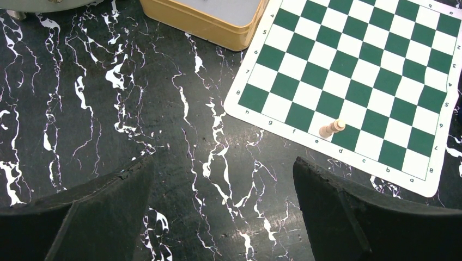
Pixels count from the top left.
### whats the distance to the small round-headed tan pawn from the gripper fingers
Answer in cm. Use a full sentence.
From the fingertips, the distance to the small round-headed tan pawn comes to 21.3 cm.

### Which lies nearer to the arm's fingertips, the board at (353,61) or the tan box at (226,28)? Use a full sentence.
Given the board and the tan box, the closer one to the gripper is the tan box.

